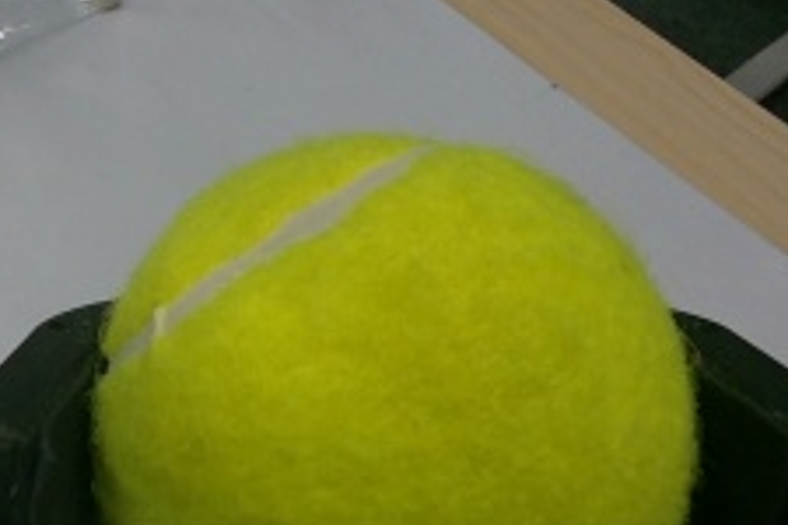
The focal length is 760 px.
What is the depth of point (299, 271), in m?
0.071
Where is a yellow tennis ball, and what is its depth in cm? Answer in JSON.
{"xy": [397, 449], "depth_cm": 6.6}
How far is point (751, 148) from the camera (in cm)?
35.5
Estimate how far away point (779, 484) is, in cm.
7.1
